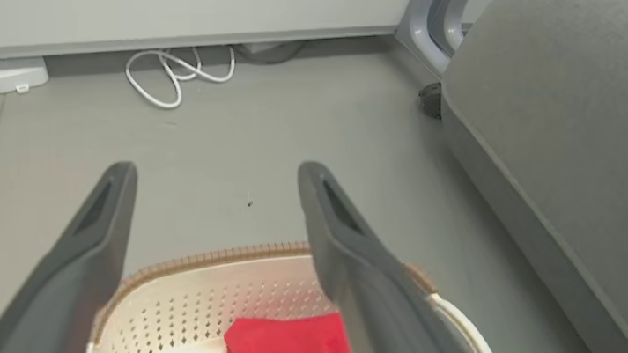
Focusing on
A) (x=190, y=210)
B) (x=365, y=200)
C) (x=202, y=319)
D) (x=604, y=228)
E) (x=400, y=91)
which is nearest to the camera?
(x=202, y=319)

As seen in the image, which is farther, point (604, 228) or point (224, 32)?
point (224, 32)

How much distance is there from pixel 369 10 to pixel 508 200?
1.359ft

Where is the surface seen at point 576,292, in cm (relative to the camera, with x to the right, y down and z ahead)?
(27.1, 12.0, 51.3)

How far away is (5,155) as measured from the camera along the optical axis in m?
0.54

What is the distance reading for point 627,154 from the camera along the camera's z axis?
441 mm

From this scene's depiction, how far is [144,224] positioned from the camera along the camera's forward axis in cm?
53.6

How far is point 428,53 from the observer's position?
2.697 ft

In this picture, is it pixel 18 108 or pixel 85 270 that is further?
pixel 18 108

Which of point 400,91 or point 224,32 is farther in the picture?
point 400,91

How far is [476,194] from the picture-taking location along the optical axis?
713 mm

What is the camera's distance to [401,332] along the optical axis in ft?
0.22

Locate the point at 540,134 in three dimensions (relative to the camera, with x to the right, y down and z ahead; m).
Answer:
(0.244, -0.048, 0.520)

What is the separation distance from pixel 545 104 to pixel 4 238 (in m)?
0.64

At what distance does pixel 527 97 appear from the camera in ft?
1.74

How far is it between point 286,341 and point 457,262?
1.012ft

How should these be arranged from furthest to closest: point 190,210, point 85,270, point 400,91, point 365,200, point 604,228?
point 400,91, point 365,200, point 190,210, point 604,228, point 85,270

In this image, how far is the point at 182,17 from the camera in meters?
0.65

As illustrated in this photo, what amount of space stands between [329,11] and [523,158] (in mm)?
401

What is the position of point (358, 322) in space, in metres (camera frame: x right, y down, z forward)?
(0.007, 0.024, 0.076)

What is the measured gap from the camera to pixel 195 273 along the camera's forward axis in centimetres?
36.1

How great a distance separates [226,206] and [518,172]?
0.36 metres

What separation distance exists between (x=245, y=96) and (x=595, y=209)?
0.50 metres
